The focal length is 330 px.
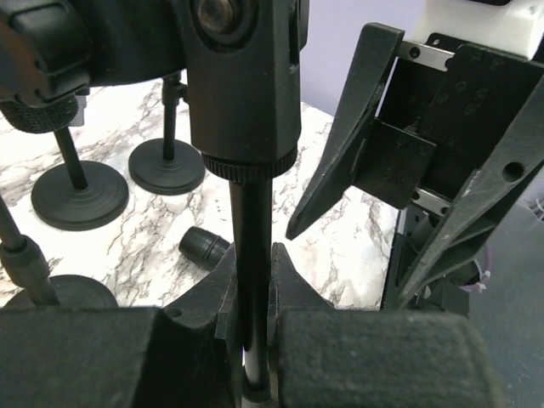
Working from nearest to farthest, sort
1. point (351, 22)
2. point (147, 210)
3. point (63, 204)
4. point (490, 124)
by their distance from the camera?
point (490, 124) → point (63, 204) → point (147, 210) → point (351, 22)

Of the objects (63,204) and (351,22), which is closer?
(63,204)

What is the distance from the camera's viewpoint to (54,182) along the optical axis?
422mm

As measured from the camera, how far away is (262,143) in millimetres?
66

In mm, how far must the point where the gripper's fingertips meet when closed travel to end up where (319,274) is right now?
328

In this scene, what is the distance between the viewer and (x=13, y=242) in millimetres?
218

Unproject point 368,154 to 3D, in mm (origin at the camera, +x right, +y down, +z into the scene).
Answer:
(60, -34, 212)

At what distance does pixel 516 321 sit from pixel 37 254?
61.2cm

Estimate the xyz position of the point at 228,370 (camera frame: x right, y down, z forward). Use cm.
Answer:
(-1.0, 3.3, 6.7)

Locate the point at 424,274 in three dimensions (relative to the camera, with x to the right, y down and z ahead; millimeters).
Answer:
(68, 30, 151)

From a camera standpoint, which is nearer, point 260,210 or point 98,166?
point 260,210

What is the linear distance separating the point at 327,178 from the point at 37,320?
0.511ft

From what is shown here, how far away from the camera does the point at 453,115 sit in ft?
0.572

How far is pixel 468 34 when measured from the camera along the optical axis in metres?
0.170

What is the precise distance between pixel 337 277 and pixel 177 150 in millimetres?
306

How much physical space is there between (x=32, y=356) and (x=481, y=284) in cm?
60.8

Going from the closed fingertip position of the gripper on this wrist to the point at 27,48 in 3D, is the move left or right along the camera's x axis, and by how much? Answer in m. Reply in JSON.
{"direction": "left", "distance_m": 0.032}

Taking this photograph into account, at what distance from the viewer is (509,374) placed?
17.13 inches

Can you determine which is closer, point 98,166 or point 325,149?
point 325,149

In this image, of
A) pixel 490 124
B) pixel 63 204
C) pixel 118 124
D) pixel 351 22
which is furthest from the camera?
pixel 351 22

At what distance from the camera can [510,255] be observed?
59.3 cm

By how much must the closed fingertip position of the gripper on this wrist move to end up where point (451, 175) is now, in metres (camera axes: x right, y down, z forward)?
(0.110, -0.038, 0.044)

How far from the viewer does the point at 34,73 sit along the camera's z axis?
0.176ft

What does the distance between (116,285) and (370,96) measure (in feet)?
1.116

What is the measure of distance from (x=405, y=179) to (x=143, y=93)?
0.561m

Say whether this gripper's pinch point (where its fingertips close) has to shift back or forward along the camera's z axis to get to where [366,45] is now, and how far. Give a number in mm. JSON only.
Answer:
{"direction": "forward", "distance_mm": 28}

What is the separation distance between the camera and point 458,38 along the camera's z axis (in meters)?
0.172
